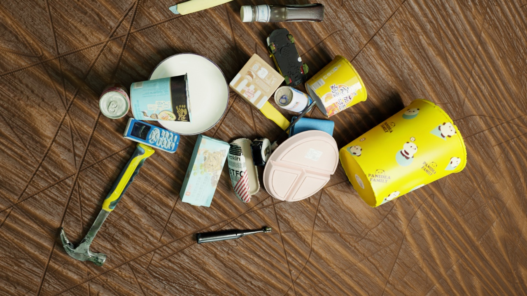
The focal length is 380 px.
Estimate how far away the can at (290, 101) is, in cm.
93.6
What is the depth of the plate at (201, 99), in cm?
89.4
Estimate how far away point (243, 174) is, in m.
0.94
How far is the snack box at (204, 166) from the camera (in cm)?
95.0
